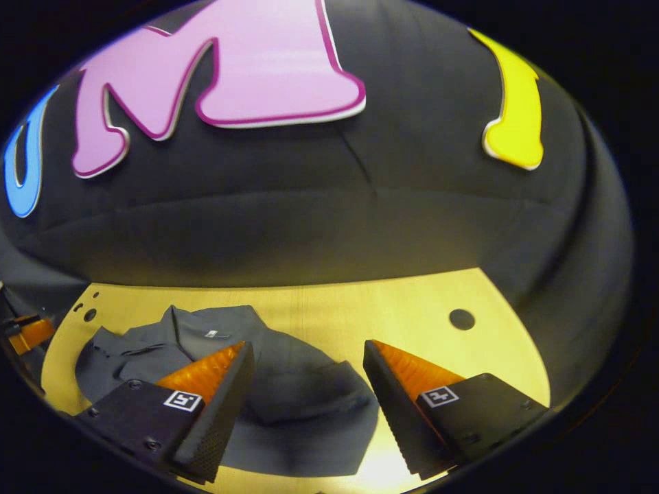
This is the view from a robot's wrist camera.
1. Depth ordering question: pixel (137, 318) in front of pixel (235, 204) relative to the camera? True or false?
false
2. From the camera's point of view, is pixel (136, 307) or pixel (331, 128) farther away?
That would be pixel (136, 307).
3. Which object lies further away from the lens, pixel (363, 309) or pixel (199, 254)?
Pixel (363, 309) is the farther one.
